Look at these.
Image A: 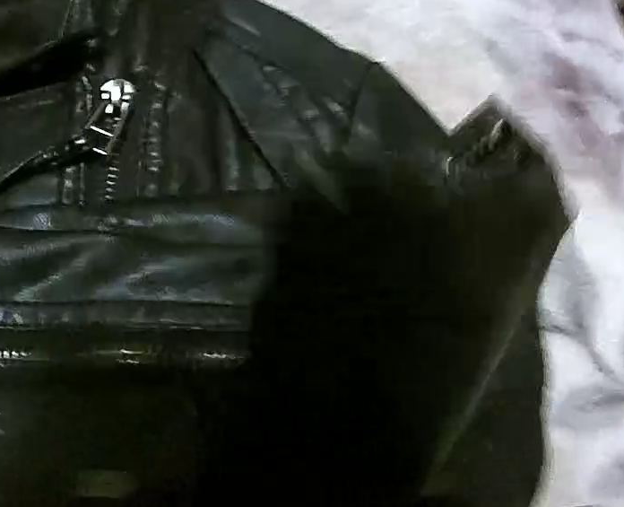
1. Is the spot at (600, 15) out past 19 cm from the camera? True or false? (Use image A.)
True
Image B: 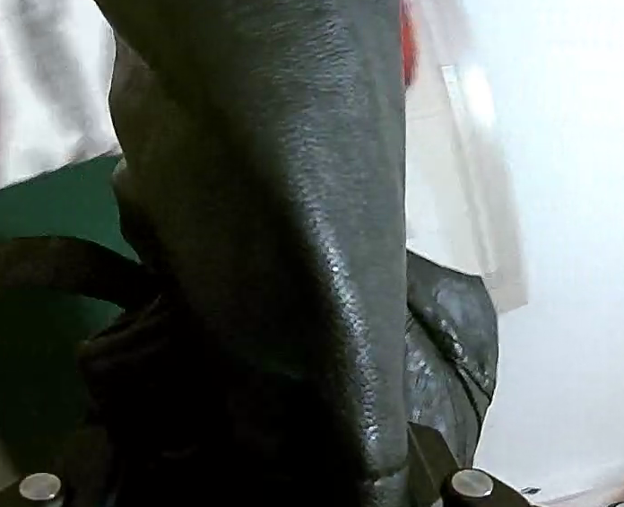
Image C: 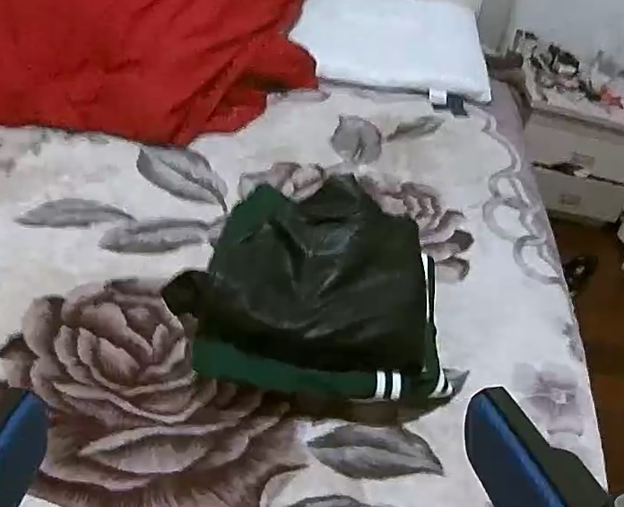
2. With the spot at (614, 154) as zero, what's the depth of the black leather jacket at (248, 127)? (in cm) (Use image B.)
-115.0 cm
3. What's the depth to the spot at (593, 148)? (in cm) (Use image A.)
26.3 cm
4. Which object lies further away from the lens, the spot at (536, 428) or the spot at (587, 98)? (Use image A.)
The spot at (587, 98)
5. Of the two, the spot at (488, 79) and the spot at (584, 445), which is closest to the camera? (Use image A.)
The spot at (584, 445)
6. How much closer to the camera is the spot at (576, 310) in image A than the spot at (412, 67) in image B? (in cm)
95.2 cm
